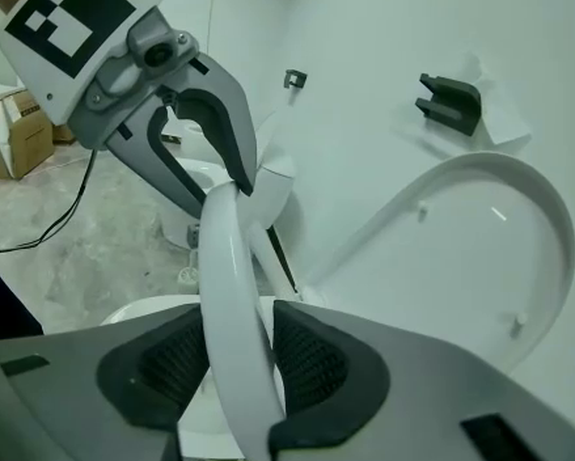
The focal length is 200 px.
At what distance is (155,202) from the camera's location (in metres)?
1.16

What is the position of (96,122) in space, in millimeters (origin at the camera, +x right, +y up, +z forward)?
(-117, 66, 77)

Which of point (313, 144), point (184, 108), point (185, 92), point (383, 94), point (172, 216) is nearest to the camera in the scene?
point (185, 92)

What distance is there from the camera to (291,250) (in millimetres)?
1150

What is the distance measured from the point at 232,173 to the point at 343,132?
2.766ft

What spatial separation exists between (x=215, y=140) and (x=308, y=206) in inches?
35.73

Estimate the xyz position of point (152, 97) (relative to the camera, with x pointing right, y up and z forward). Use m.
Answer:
(-0.087, 0.089, 0.095)

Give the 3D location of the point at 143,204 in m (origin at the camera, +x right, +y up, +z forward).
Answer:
(-0.941, 0.152, 1.085)

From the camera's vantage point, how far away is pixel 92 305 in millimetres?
566

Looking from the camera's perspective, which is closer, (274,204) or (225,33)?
(274,204)

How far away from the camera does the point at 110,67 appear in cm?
6.2

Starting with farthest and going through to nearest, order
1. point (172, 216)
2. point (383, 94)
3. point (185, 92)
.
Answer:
point (172, 216)
point (383, 94)
point (185, 92)

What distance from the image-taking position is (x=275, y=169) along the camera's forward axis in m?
0.81

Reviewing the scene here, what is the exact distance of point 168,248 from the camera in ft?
3.17

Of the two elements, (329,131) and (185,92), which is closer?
(185,92)

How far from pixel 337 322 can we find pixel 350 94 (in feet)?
3.27

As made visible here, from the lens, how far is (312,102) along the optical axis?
42.07 inches

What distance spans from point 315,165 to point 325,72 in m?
0.57

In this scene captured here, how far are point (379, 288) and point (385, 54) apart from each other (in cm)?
84.1

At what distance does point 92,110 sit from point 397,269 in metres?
0.50

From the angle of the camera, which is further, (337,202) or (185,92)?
(337,202)

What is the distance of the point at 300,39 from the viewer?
1.20 m

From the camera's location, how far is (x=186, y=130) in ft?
4.57
